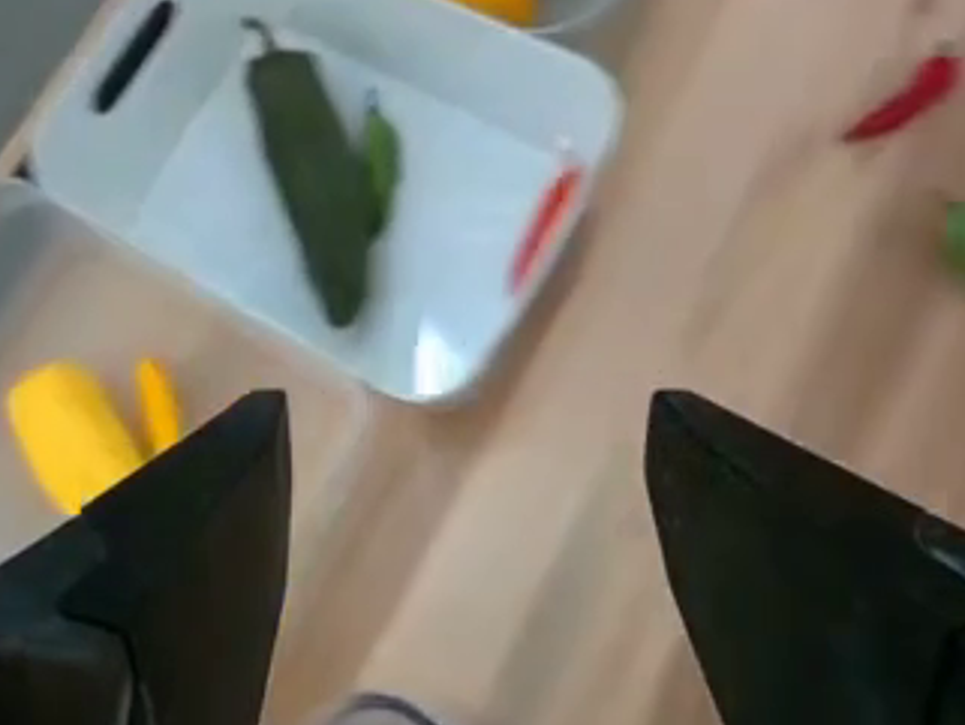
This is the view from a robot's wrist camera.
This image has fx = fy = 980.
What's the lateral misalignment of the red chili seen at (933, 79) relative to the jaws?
About 21.7 cm to the right, I think.
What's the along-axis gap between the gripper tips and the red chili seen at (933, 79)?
Roughly 30.6 cm.
